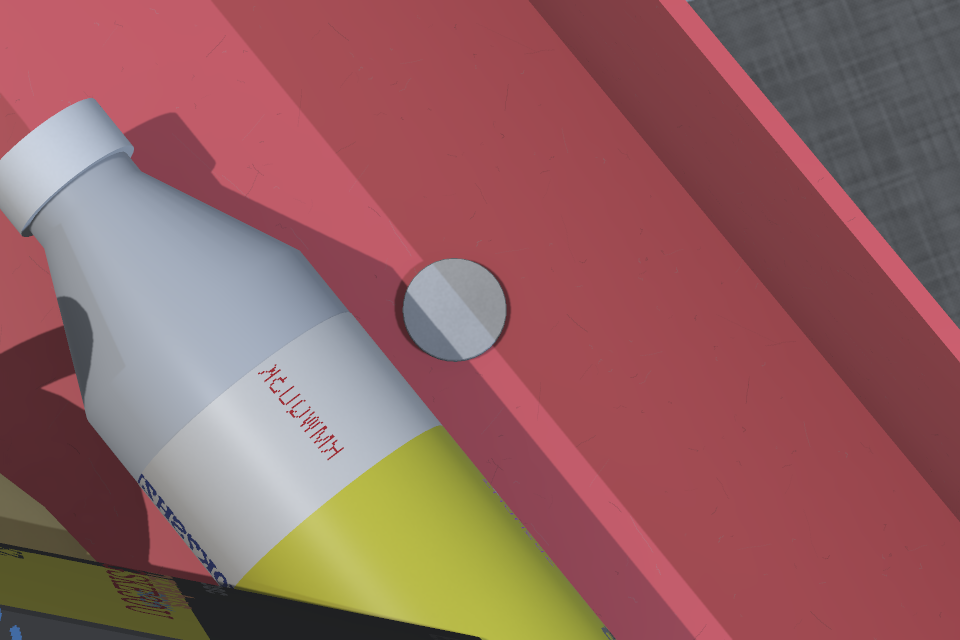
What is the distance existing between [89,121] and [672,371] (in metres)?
0.138

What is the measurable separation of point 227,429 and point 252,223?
3.01 inches

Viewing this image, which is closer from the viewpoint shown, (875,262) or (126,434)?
(875,262)

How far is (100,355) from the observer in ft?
2.942

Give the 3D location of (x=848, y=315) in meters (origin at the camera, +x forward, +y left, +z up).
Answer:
(0.889, -0.075, 0.001)

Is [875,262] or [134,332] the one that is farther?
[134,332]

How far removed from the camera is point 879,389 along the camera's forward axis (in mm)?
915

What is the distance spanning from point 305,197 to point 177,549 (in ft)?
0.267

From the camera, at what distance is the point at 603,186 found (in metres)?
0.951

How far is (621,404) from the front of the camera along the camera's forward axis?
943mm

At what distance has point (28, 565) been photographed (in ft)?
2.747

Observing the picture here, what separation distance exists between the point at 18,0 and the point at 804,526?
0.206 metres

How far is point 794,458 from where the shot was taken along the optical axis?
0.942m

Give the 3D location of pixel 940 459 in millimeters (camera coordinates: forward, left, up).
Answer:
(910, -96, -29)

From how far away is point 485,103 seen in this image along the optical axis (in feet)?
3.127

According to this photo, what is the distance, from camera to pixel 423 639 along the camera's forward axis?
0.857 m

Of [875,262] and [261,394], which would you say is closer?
[875,262]
